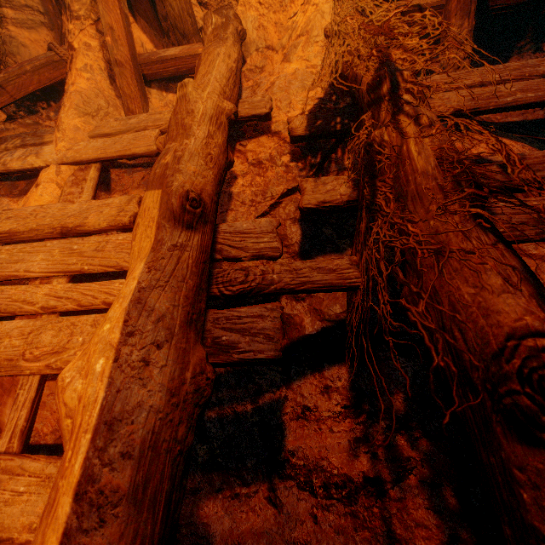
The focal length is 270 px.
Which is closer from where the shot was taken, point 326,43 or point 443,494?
point 443,494

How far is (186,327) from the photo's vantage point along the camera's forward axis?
0.92m

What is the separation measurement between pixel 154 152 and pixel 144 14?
1473 millimetres

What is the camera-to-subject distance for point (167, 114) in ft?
7.06

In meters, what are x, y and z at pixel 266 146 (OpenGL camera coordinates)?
(-0.04, 0.95, -2.05)

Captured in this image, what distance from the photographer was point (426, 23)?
1.36m

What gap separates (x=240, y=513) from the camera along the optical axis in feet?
3.61

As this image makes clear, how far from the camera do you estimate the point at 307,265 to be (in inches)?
49.0

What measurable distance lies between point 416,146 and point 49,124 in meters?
3.20

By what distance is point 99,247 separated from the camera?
1482 mm

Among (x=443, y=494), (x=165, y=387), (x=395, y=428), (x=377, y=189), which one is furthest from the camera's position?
(x=377, y=189)

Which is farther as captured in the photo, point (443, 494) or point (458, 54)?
point (458, 54)

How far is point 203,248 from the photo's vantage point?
3.73 feet

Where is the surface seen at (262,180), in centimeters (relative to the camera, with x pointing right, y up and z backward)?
(-7, 65, -193)

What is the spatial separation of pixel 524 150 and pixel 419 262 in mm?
1568

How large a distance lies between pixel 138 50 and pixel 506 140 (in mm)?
3051

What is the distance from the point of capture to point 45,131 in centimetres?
229

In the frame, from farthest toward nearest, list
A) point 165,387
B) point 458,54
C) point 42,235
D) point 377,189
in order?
point 458,54 → point 42,235 → point 377,189 → point 165,387

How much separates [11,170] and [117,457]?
2458 mm

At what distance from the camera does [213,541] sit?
108cm

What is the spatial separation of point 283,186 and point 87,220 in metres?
1.22

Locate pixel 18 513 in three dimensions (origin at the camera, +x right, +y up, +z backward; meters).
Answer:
(-0.81, -0.77, -0.87)
